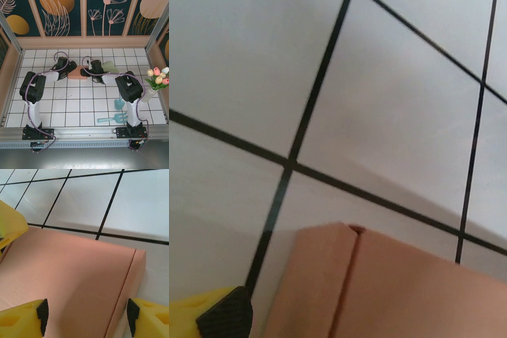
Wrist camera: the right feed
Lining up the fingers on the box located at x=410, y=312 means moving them 7 mm right and 8 mm down.
